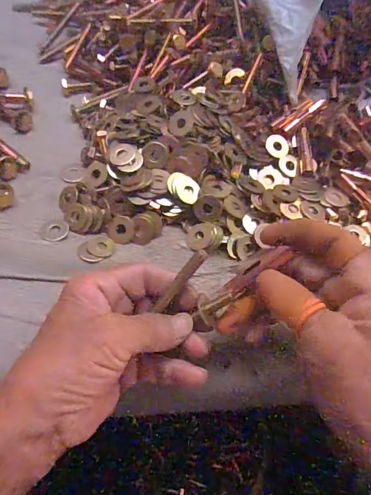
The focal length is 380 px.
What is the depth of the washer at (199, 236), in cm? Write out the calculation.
Edges: (185, 236), (213, 236)
Actual size ≈ 2.2 cm
Size in the image = 213 − 185 = 28 px
Distance = focal length × actual size ÷ size in the image = 380 × 2.2 ÷ 28 = 29.9 cm
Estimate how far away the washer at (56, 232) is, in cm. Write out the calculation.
Edges: (39, 231), (69, 231)
Actual size ≈ 2.3 cm
Size in the image = 69 − 39 = 30 px
Distance = focal length × actual size ÷ size in the image = 380 × 2.3 ÷ 30 = 29.1 cm
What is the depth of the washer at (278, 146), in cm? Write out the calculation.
Edges: (277, 134), (277, 158)
Actual size ≈ 2.1 cm
Size in the image = 158 − 134 = 24 px
Distance = focal length × actual size ÷ size in the image = 380 × 2.1 ÷ 24 = 33.2 cm
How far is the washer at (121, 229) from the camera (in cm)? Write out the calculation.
Edges: (120, 215), (120, 244)
Actual size ≈ 2.3 cm
Size in the image = 244 − 215 = 29 px
Distance = focal length × actual size ÷ size in the image = 380 × 2.3 ÷ 29 = 30.1 cm
